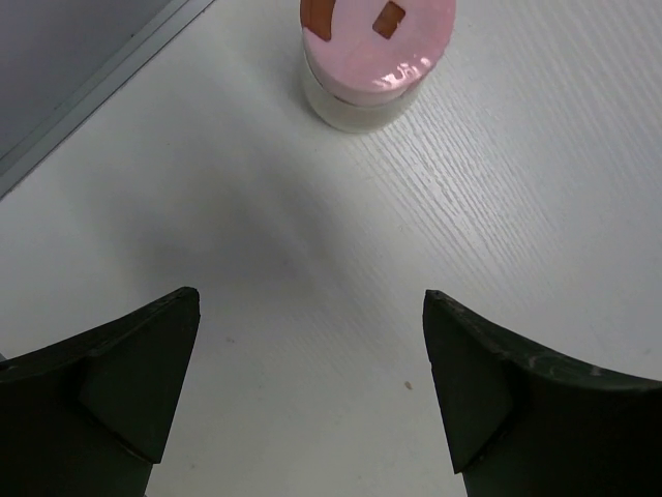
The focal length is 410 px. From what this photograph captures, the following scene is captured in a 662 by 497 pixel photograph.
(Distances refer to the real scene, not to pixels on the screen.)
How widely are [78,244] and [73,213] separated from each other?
0.064 feet

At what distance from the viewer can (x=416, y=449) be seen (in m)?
0.28

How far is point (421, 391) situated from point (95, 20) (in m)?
0.29

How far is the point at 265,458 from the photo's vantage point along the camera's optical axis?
28.6 centimetres

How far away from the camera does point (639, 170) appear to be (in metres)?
0.23

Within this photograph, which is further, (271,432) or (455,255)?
(271,432)

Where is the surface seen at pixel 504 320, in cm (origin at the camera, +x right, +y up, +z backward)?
(11.4, -4.3, -25.5)

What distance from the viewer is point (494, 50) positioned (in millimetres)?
219

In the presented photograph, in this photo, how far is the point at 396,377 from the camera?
26.7 centimetres

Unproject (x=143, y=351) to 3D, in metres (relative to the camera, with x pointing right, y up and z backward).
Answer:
(-0.047, -0.026, -0.105)

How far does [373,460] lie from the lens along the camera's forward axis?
0.28 metres

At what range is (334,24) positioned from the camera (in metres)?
0.12

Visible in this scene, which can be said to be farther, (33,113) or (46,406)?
(33,113)

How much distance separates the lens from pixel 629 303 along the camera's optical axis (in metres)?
0.25

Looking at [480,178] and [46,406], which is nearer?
[46,406]

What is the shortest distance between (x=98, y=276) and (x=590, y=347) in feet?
1.04

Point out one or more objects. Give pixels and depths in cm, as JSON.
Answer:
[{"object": "pink-capped jar", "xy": [378, 41], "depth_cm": 12.1}, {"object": "grey rail", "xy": [93, 84], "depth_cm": 23.6}]

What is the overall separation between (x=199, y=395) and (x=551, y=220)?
252 millimetres
